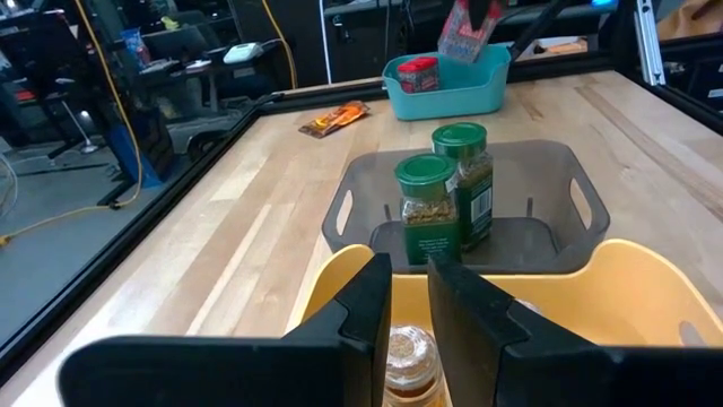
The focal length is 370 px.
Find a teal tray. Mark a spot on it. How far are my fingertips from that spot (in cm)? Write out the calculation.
Where the fingertips would meet: at (398, 271), depth: about 11.0 cm
Teal tray: at (470, 94), depth: about 58.6 cm
Ahead = object depth - fingertip depth = 58.6 - 11.0 = 47.6 cm
Right of the fingertips: about 16.0 cm
Down from the fingertips: about -20.0 cm
Distance = sqrt(ahead^2 + right^2 + down^2) = sqrt(47.6^2 + 16.0^2 + (-20.0)^2) = 54.1 cm
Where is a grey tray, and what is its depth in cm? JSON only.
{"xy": [548, 232], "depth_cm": 34.7}
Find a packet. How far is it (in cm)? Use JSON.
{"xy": [324, 124], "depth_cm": 68.3}
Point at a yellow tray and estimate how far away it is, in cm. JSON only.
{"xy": [626, 301], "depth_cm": 22.1}
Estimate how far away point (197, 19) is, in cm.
247.1
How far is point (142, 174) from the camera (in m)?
2.697
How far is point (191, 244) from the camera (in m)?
0.439
